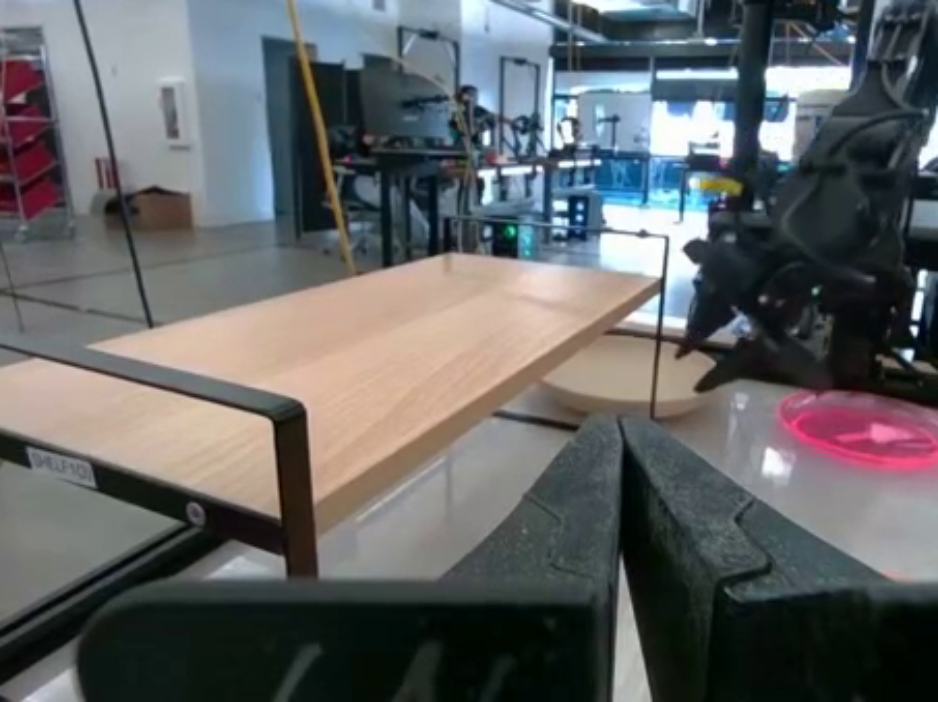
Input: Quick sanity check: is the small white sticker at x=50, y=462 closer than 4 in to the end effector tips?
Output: no
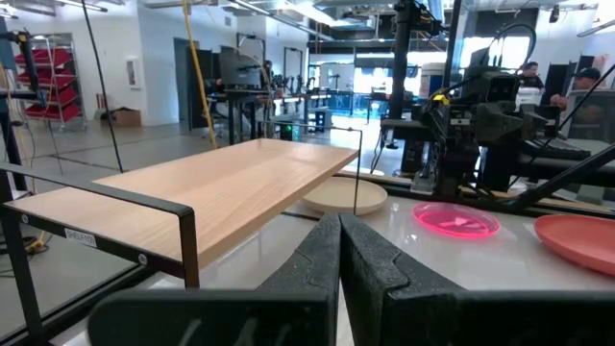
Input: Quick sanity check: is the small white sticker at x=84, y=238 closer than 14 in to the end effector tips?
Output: yes
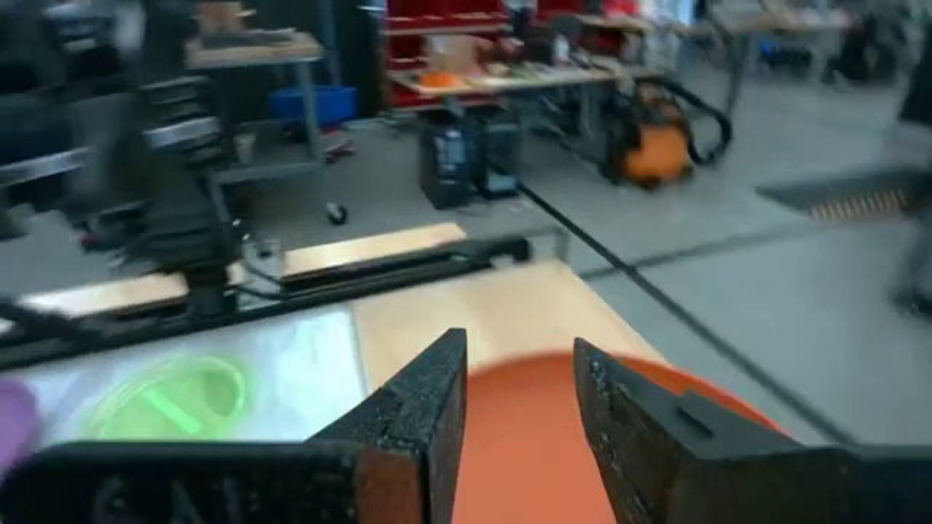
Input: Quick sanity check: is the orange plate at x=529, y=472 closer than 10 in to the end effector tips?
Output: yes
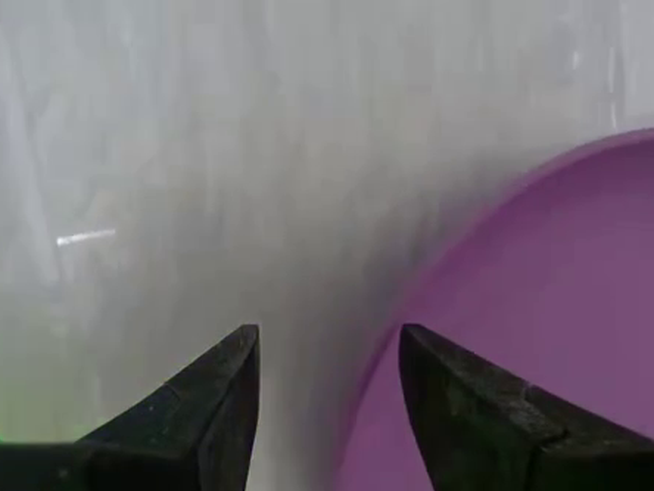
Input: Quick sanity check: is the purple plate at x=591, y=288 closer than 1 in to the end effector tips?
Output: no
